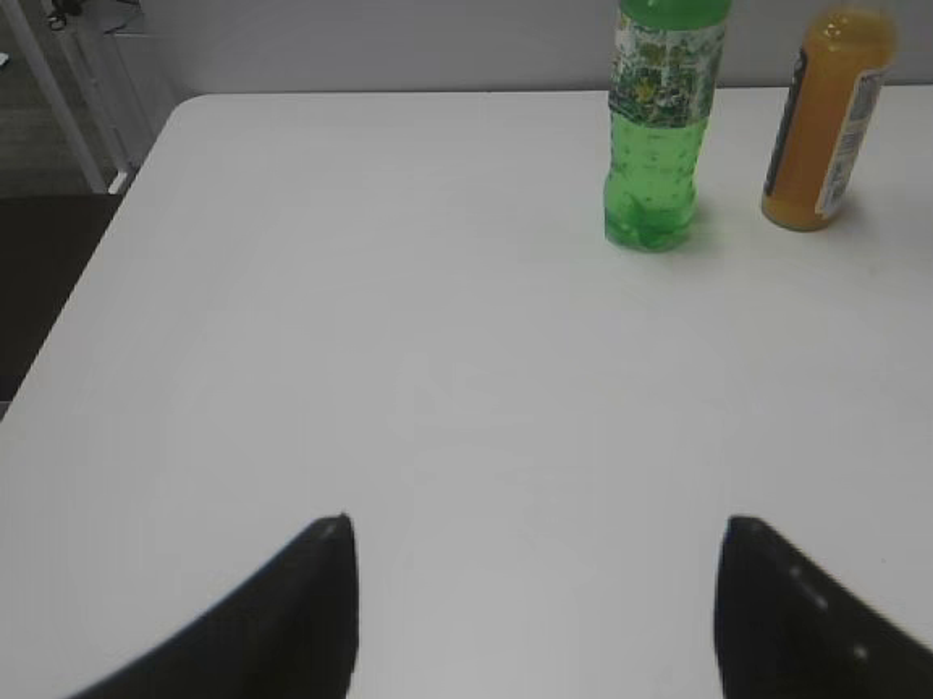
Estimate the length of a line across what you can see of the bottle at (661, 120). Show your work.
Real size ≈ 5.6 cm
Edge pixels: (612, 112), (703, 127)
Apparent size = √((703 - 612)² + (127 - 112)²) = 92 px
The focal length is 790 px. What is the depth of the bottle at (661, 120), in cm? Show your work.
Depth = focal length · real size / apparent size = 790 · 5.6 / 92 = 48.1 cm
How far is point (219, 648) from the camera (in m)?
0.08
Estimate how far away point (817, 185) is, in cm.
52.4
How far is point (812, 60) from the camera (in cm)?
47.5
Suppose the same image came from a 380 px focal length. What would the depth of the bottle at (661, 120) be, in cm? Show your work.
Depth = focal length · real size / apparent size = 380 · 5.6 / 92 = 23.1 cm
